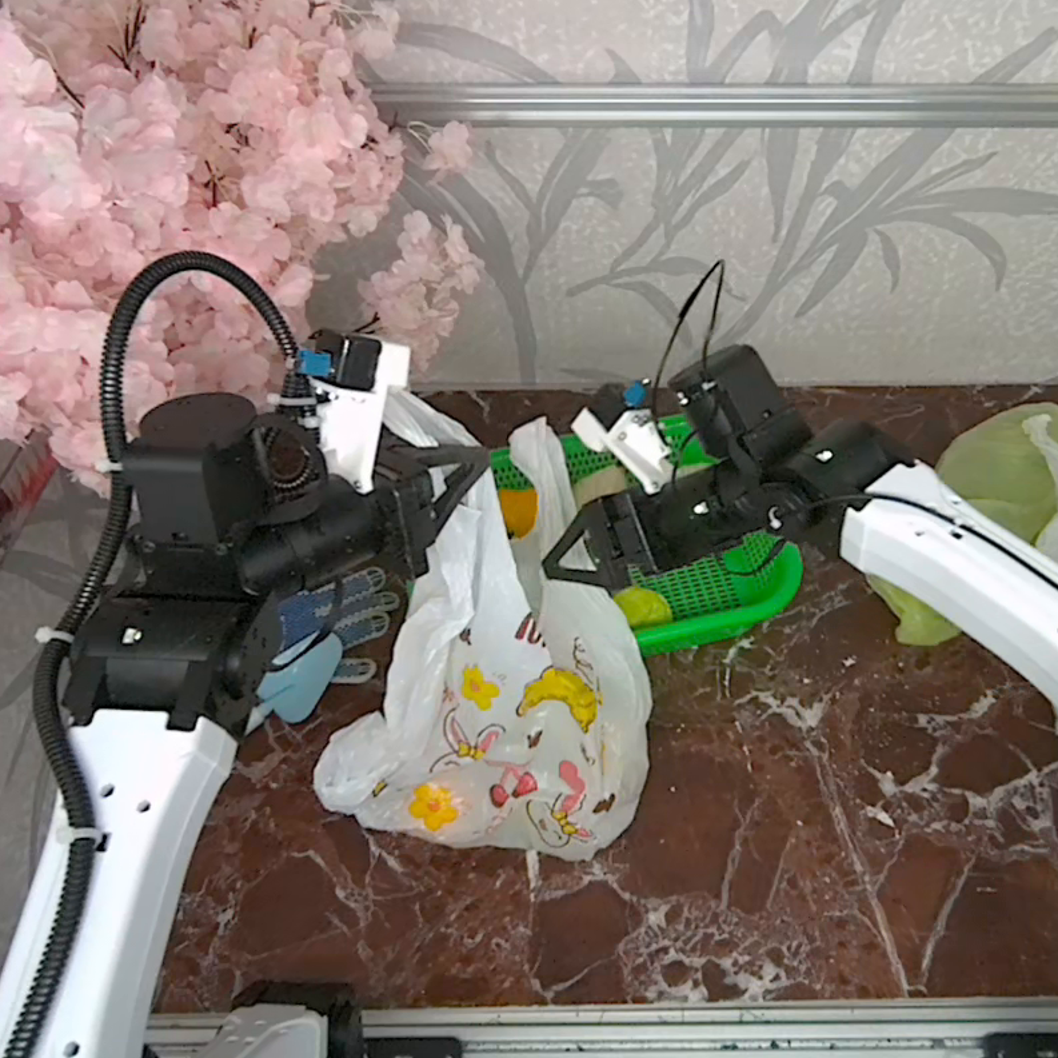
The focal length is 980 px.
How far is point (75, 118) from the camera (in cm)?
49.7
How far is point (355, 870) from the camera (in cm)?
85.9
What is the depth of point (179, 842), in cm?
45.0
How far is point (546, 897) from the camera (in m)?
0.85
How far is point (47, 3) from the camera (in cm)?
71.2
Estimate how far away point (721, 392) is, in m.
0.65
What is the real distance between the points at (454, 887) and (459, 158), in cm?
62.6
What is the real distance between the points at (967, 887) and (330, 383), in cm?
68.0
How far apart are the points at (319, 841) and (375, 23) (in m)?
0.69
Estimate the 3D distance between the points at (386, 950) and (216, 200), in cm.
61.3
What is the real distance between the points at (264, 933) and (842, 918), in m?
0.49
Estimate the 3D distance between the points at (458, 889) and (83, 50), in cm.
72.7
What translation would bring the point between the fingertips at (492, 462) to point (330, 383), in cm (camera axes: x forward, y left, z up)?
-10.2, 7.7, 4.4
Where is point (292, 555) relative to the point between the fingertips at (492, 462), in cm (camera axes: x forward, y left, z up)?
-11.1, 9.6, -5.4
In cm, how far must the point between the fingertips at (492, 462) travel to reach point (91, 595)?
25.3
